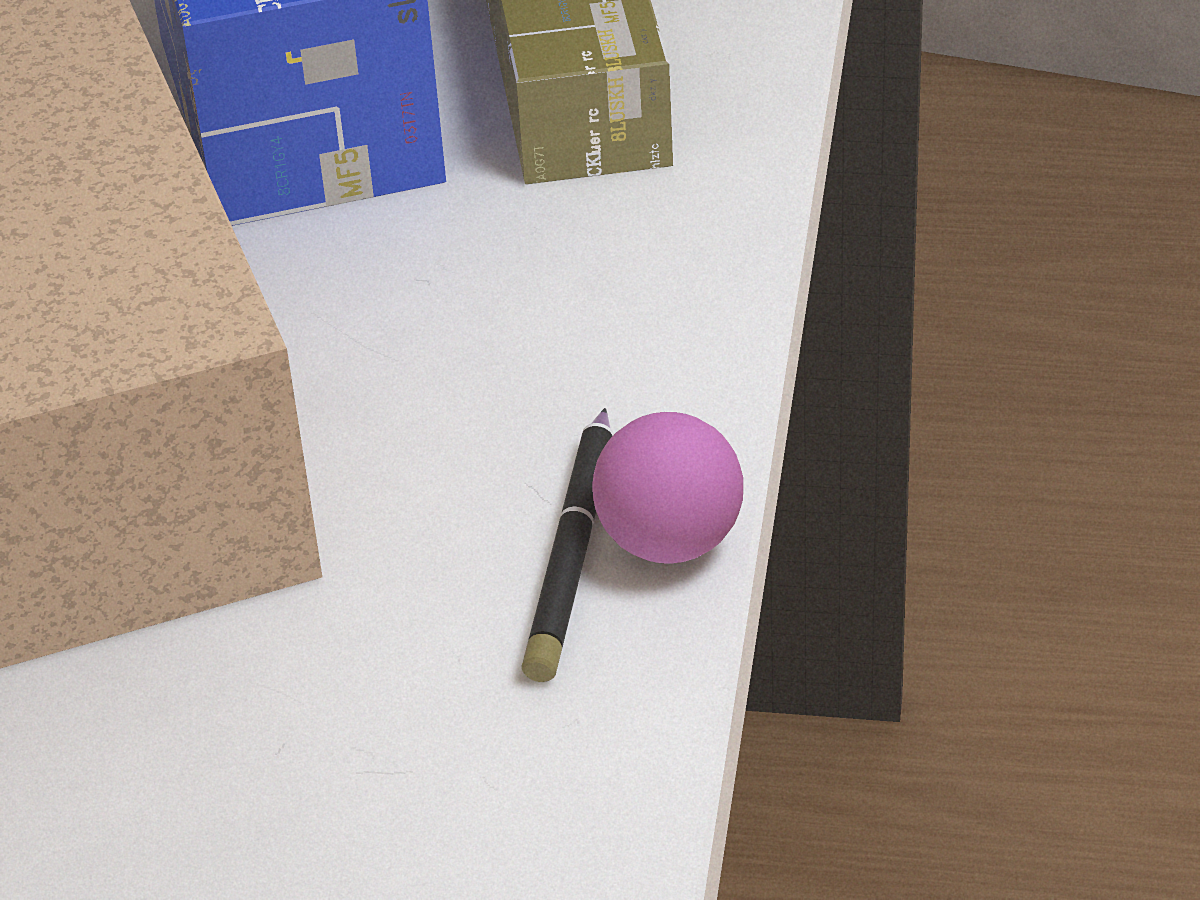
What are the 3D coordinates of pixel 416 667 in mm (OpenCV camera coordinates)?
(-47, 56, 749)

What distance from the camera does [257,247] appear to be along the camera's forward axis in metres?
0.886

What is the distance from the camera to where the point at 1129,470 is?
5.963 ft

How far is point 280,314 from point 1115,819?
2.855 feet

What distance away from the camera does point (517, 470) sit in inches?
31.65

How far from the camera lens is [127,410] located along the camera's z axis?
2.352ft

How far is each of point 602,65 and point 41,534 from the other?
0.810 ft

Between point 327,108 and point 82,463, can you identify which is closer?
point 82,463

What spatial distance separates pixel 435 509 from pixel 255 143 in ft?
0.488

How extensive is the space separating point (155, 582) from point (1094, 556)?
1.089 metres

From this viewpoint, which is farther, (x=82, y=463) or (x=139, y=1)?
(x=139, y=1)

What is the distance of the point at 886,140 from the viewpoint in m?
1.400

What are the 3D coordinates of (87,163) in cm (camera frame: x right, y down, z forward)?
(-13.8, -7.7, 78.4)

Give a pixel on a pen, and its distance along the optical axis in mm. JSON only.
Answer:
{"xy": [566, 557], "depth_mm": 764}

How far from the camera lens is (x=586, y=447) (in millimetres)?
796

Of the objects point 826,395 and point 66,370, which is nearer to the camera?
point 66,370

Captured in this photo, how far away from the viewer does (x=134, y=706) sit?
0.743 metres

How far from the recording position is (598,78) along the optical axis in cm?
88.0
